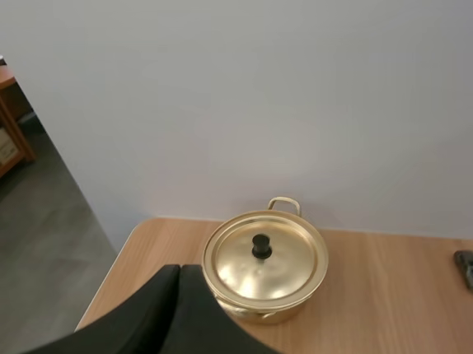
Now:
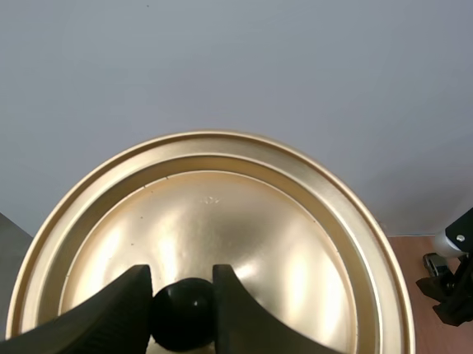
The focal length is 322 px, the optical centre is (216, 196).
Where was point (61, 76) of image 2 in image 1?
[150, 30]
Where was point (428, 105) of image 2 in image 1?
[457, 76]
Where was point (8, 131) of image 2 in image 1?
[97, 80]
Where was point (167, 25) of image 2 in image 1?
out of view
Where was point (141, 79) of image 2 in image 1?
[210, 36]
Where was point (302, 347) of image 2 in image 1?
on the gripper
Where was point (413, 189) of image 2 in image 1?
[445, 174]
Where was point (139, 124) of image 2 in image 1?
[202, 80]
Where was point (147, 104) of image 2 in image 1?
[212, 60]
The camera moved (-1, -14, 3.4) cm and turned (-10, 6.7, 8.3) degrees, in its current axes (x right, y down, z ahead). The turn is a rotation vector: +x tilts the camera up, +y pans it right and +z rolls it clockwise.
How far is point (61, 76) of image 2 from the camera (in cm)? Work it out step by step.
Match in image 1: (150, 30)
Lens distortion: small
Corrected for the turn = (150, 30) rotated by (10, -6.7, -8.3) degrees = (67, -41)
Disparity in y = -41 - 76 = -117 px
Pixels from centre = -41 - 196 = -237 px
Depth = (focal length · move down - pixels from centre · move ahead) / disparity = (322 · (-14) - (-237) · 3.4) / (-117) = (-4508 - (-805.8)) / (-117) = -3702.2 / (-117) = 31.6 cm
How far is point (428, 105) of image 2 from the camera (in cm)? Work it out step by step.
Match in image 1: (457, 76)
Lens distortion: small
Corrected for the turn = (457, 76) rotated by (10, -6.7, -8.3) degrees = (398, -13)
Disparity in y = -13 - 105 = -118 px
Pixels from centre = -13 - 196 = -209 px
Depth = (focal length · move down - pixels from centre · move ahead) / disparity = (322 · (-14) - (-209) · 3.4) / (-118) = (-4508 - (-710.6)) / (-118) = -3797.4 / (-118) = 32.2 cm
